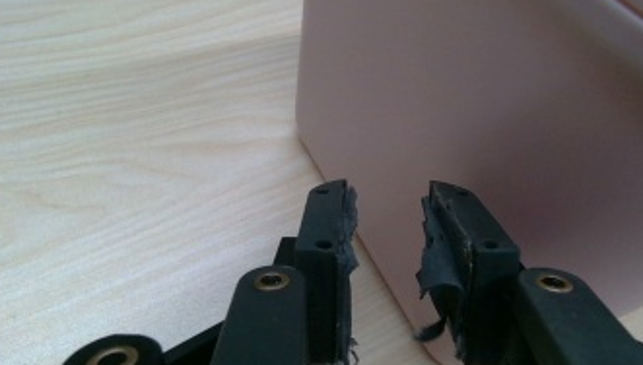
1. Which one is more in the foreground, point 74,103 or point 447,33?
point 447,33
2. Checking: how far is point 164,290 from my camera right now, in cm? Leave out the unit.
15.6
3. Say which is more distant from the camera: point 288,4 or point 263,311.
point 288,4
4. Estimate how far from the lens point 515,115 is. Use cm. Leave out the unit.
7.8
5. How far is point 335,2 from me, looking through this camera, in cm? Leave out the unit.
13.5
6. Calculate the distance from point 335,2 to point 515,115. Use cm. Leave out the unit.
7.9
